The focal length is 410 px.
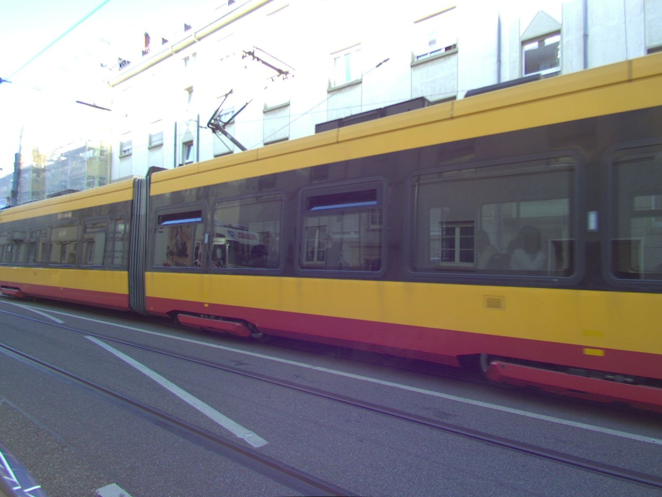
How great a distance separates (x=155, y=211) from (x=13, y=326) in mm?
4045

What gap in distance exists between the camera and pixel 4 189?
4151 cm

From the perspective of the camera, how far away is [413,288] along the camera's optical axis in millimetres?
4925

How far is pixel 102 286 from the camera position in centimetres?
1000

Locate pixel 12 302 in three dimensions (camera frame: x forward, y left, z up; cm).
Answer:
(1450, 1131, -184)

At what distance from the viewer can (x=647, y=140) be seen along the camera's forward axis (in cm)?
361

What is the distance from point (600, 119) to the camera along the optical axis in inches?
152

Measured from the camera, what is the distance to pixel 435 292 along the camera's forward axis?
474 centimetres

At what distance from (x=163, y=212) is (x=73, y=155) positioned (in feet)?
93.1

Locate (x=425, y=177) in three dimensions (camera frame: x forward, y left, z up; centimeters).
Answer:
(485, -111, 80)

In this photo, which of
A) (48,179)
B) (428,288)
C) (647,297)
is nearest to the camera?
(647,297)

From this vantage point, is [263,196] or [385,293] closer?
[385,293]

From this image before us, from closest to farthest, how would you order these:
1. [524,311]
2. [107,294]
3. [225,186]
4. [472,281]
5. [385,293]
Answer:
[524,311] → [472,281] → [385,293] → [225,186] → [107,294]

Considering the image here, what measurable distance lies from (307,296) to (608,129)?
3.98 meters

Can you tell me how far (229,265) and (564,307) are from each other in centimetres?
502

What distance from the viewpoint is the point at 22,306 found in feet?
43.2

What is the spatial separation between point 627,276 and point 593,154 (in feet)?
3.68

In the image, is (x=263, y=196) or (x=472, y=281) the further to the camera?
(x=263, y=196)

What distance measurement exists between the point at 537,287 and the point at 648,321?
0.89 m

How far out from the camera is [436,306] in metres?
4.71

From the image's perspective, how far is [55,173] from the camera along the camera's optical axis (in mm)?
33023

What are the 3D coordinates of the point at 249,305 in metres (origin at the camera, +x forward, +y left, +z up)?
(6.70, 1.33, -0.90)

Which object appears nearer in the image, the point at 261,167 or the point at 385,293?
the point at 385,293
